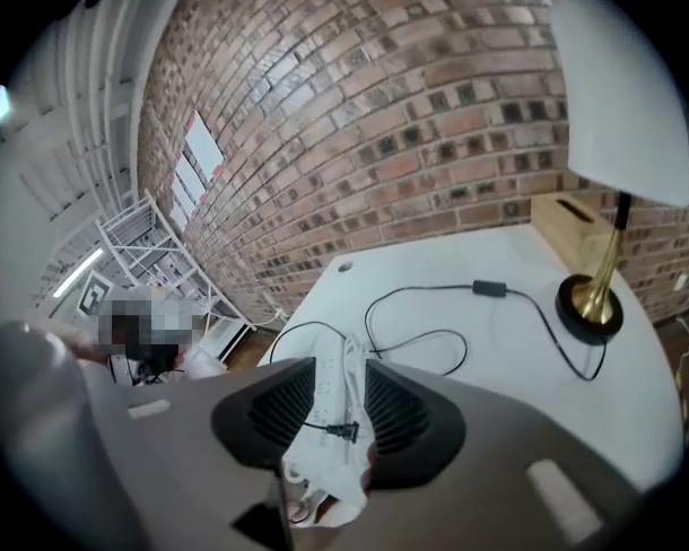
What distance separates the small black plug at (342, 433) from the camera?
It's about 0.169 meters away.
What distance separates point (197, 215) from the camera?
It's about 0.914 meters away.
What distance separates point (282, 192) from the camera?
It's about 0.584 meters away.
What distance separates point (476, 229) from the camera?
It's about 0.413 meters away.
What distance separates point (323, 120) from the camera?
It's about 0.375 meters away.
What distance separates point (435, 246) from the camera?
It's about 0.443 meters away.
